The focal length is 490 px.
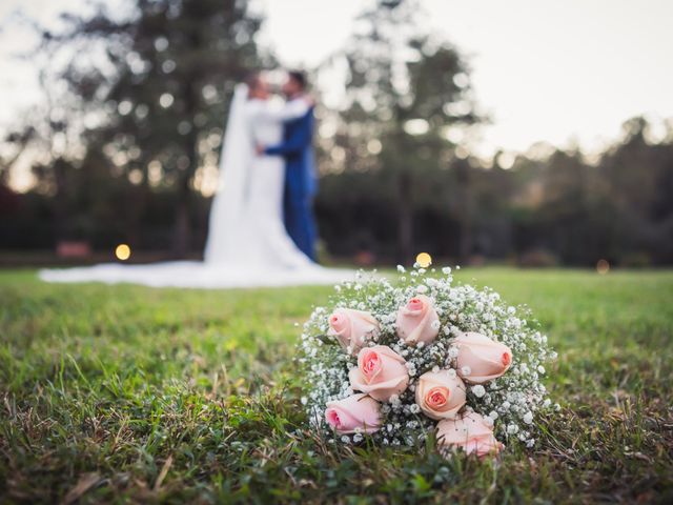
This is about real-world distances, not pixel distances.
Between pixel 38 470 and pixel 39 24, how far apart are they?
710 inches

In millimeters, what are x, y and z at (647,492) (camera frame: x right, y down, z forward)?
(686, 531, 1074)

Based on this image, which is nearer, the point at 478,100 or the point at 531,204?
the point at 478,100

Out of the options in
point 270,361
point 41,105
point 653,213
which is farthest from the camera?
point 653,213

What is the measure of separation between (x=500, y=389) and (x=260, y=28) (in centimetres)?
1819

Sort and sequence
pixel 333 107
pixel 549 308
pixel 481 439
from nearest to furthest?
pixel 481 439 → pixel 549 308 → pixel 333 107

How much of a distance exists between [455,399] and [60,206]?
18521mm

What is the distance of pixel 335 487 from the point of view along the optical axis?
1.10 m

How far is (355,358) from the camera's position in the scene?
4.76ft

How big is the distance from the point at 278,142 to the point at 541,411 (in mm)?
8517

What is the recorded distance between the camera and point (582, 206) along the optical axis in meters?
22.6

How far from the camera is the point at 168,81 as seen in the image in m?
16.1

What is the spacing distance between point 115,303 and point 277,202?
543cm

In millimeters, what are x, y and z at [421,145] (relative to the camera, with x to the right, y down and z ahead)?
(3207, -4043, 18422)

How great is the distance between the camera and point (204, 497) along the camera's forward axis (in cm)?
103

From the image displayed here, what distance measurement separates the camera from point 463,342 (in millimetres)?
1326

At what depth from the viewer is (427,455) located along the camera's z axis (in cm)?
120

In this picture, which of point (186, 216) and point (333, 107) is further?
point (333, 107)

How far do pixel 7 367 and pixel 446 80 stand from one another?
18.5 metres

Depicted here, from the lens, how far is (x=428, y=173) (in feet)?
62.1

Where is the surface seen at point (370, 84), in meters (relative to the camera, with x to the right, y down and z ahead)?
(1.28, -6.28, 18.22)

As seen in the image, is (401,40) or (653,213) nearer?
(401,40)

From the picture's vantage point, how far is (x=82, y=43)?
15.6 m
